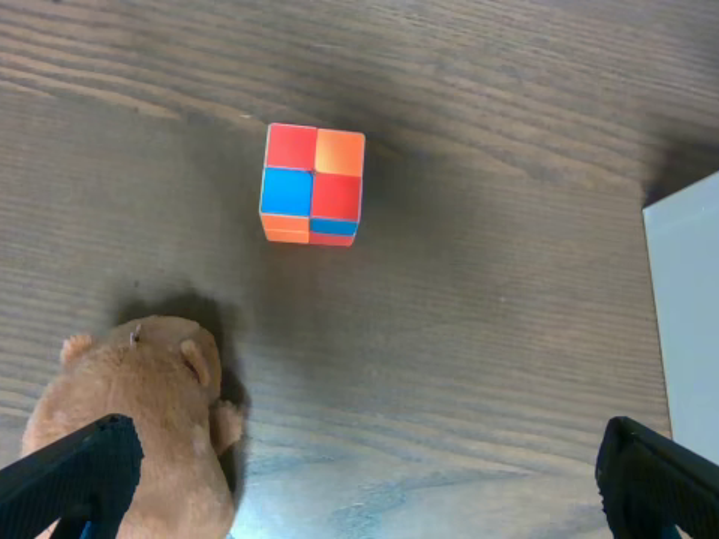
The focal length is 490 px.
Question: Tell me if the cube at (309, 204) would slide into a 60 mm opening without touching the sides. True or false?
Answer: true

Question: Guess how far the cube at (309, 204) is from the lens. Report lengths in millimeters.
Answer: Estimated at 240 mm.

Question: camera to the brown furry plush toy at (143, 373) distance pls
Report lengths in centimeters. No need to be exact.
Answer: 19 cm.

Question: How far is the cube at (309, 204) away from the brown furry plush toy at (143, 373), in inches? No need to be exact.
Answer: Around 4 in, point to point.

